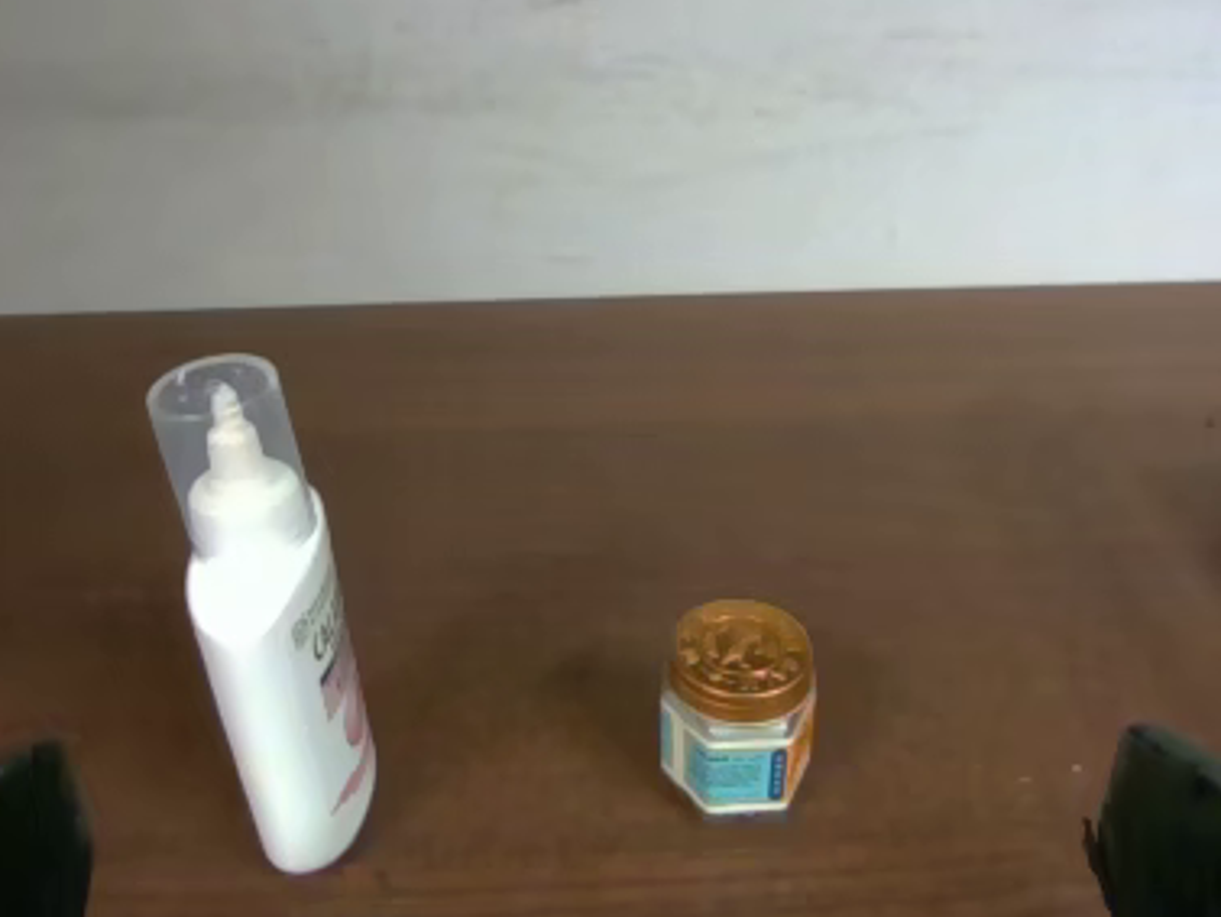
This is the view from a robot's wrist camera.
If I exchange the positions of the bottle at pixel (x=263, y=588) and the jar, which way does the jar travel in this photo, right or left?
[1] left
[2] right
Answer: 1
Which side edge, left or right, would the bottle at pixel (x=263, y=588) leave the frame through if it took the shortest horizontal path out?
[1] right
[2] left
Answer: 2
